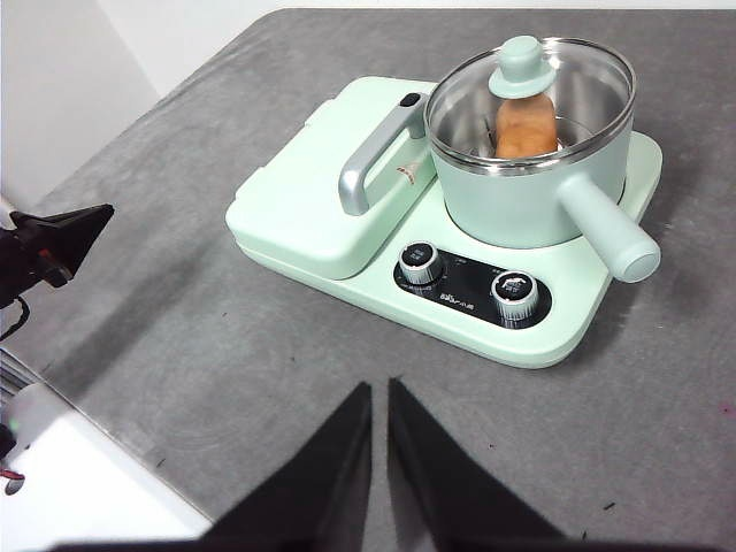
Let's figure out how wide the knob located at x=420, y=261 is.

1.4 inches

Which has more distance from the camera: the lid located at x=288, y=217 or the orange-brown potato?

the lid

Tell me the distance between the camera and the knob located at x=420, y=261.

16.5 inches

